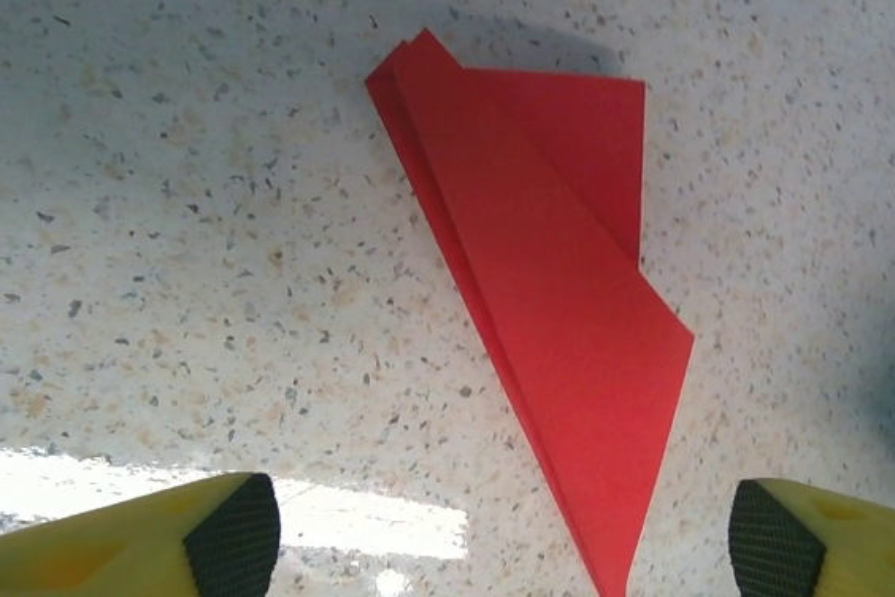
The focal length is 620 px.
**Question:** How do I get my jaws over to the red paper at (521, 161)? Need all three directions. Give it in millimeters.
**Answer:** Right: 4 mm, then up: 24 mm, then forward: 99 mm

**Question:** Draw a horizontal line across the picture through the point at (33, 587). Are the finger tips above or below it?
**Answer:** Above

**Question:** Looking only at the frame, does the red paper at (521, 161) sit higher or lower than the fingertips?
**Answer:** Higher

